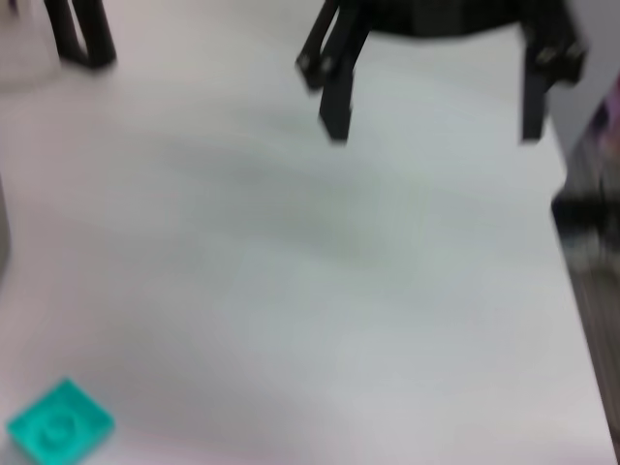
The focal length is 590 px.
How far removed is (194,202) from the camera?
0.384 m

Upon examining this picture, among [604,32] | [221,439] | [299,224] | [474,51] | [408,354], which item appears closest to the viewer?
[221,439]

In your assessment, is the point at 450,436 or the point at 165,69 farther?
the point at 165,69

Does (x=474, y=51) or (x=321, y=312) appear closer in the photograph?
(x=321, y=312)

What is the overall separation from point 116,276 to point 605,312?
128.8cm

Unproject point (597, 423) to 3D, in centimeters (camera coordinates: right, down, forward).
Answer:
(15.6, 10.0, 31.7)

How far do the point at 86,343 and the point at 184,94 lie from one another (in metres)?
0.248

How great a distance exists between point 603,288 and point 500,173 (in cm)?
107.7

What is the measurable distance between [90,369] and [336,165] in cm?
23.5

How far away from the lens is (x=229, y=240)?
14.31 inches

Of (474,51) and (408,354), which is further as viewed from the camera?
(474,51)

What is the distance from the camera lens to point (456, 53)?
2.078ft

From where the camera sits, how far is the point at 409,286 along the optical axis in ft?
1.196

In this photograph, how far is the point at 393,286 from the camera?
362 mm

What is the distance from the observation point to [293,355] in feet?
1.023

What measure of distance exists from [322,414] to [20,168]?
0.809ft

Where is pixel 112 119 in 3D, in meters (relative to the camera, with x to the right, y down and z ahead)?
(-0.139, -0.085, 0.435)

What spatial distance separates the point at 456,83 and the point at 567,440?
1.228ft

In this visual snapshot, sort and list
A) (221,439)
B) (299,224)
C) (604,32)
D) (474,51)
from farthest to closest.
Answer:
(604,32)
(474,51)
(299,224)
(221,439)

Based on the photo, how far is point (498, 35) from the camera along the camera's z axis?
2.217 feet

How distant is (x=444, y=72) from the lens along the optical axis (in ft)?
1.954

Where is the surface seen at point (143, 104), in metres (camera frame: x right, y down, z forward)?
(-0.123, -0.102, 0.457)

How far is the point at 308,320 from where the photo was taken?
1.084 ft
